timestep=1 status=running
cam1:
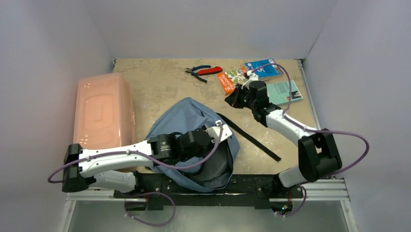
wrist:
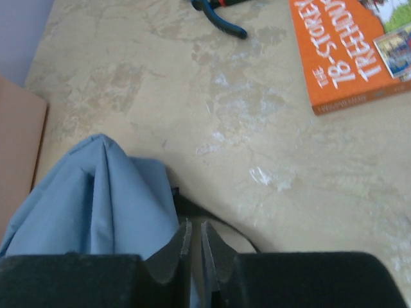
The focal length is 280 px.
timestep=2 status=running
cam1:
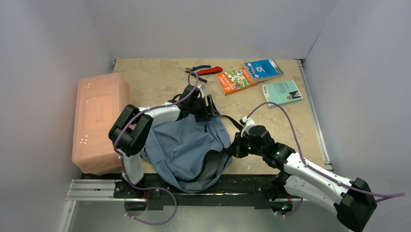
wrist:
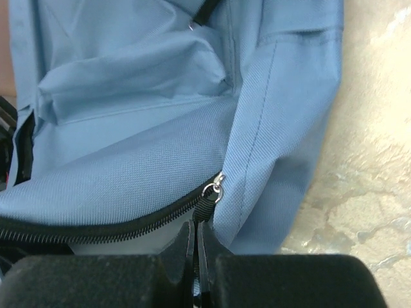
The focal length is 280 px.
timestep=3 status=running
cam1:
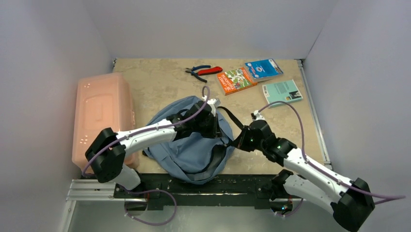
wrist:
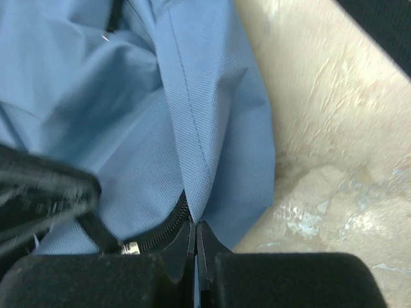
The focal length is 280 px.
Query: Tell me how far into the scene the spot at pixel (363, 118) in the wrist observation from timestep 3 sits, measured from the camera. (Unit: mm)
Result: 176
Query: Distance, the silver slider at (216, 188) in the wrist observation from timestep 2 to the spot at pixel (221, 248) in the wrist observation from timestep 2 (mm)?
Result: 52
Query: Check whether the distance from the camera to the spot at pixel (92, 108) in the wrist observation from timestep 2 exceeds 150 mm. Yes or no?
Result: Yes.
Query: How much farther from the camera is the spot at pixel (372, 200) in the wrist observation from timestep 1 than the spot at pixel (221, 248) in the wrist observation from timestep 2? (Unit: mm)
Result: 132
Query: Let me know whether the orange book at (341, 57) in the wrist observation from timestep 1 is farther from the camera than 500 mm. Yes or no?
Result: No.
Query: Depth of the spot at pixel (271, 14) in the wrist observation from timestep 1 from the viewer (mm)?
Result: 328
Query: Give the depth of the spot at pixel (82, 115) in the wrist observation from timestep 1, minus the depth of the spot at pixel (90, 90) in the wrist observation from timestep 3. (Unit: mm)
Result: 245
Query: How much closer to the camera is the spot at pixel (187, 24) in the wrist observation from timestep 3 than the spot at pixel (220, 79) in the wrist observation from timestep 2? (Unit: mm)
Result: 29
